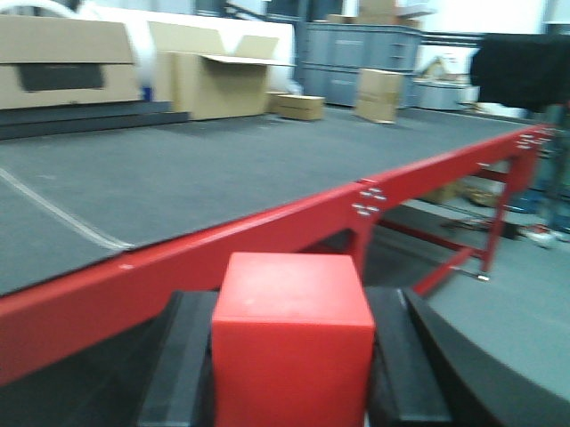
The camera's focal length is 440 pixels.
Prompt: Depth reading at the magnetic block at pixel column 292, row 342?
Response: approx. 93 mm

Prompt: Compute the depth of the spot at column 81, row 22 in camera coordinates.
Response: approx. 1106 mm

Prompt: Need to know if the grey mat at pixel column 179, row 179 is further from the camera than the spot at column 552, row 270.
Response: no

Prompt: I'm trying to tell which is farther from the camera, the spot at column 338, row 140 or the spot at column 74, row 60.
Response: the spot at column 338, row 140

